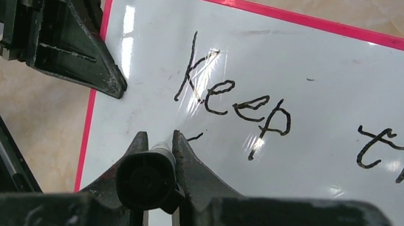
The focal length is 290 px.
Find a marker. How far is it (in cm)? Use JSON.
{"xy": [148, 182], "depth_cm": 7.6}
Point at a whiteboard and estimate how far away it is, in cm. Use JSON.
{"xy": [318, 68], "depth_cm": 16.9}
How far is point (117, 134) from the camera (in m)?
0.248
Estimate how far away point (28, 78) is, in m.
0.506
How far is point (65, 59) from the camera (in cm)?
24.6
